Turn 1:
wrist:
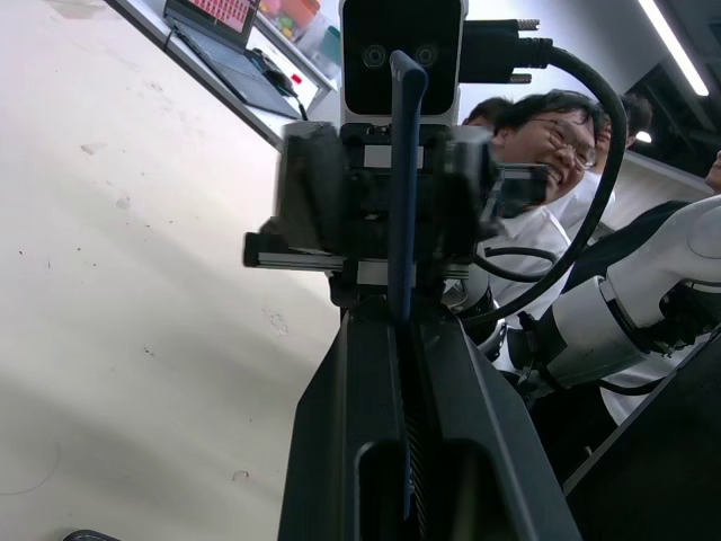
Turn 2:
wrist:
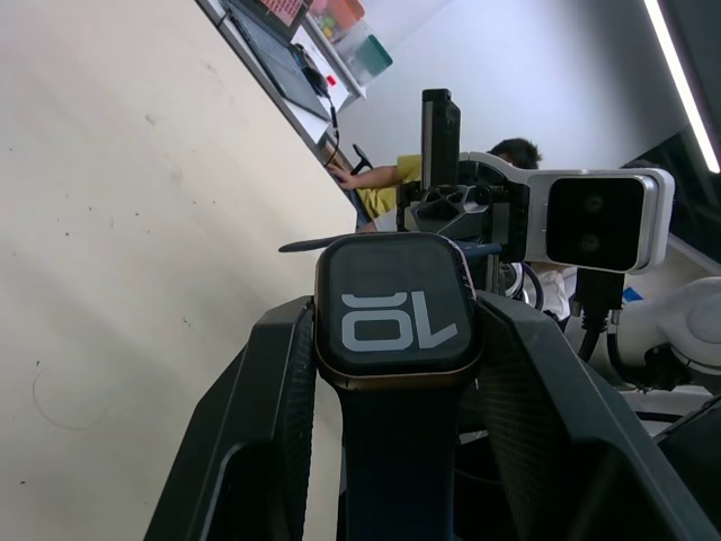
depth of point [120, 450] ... 17.1 cm
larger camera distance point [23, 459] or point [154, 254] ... point [154, 254]
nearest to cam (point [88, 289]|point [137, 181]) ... point [88, 289]
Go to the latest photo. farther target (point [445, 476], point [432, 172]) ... point [432, 172]
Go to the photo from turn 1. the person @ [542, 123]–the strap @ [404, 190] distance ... 94.7 cm
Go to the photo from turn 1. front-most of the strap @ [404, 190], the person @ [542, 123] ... the strap
